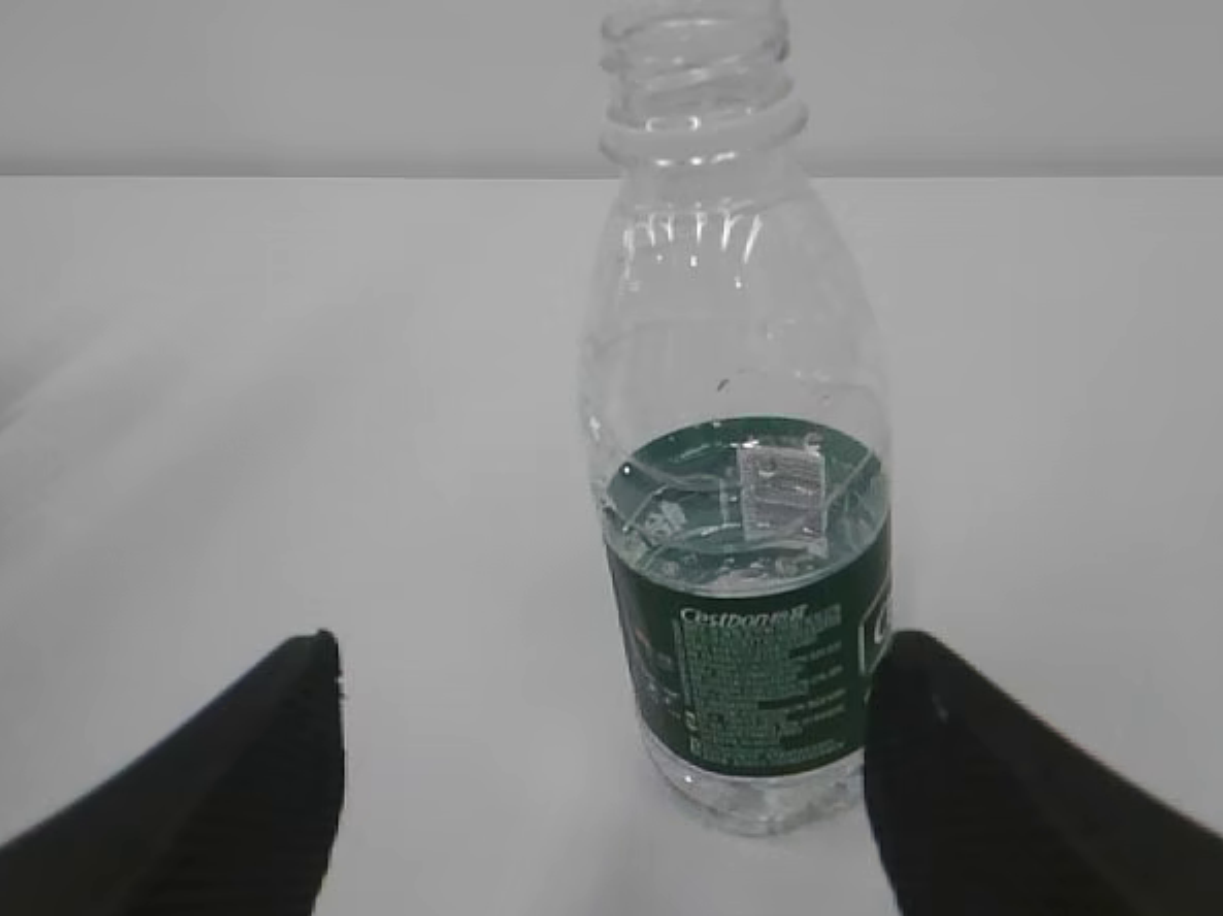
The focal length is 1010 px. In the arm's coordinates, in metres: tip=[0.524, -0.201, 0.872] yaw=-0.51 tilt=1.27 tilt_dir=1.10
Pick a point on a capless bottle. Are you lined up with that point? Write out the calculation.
Capless bottle: pixel (745, 454)
Spot straight below the gripper: below the image
Error right in the image ≈ 0.025 m
Error up in the image ≈ 0.062 m
Image right, in the arm's axes = (cos(yaw), sin(yaw)) = (cos(-0.51), sin(-0.51)) = (0.873, -0.488)
Image up, in the arm's axes = (-sin(yaw), cos(yaw)) = (0.488, 0.873)
Move = error right * image right + error up * image up = 0.025 * (0.873, -0.488) + 0.062 * (0.488, 0.873) = (0.052, 0.042) m
New position = tip + move = (0.524, -0.201) + (0.052, 0.042) = (0.576, -0.159) m
Distance to move = sqrt(0.052^2 + 0.042^2) = 0.067 m
Lined up (within 0.02 m)? 0.067 >= 0.02, so no
